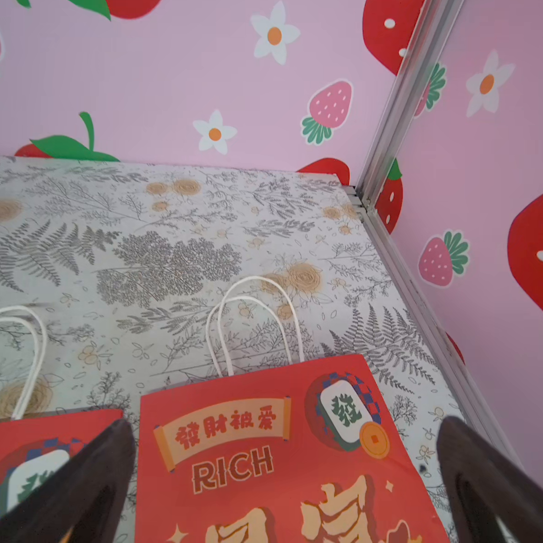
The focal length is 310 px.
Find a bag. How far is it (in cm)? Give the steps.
Position in the image: (275, 457)
Edge pixels: (140, 425), (394, 425)
Span in pixels = 394 - 140 = 254 px
Real span: about 21.4 cm
Depth = focal length * real span / span in pixels = 310 * 21.4 / 254 = 26.1 cm
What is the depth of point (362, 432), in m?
0.266
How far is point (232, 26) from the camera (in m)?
0.385
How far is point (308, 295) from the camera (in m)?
0.367
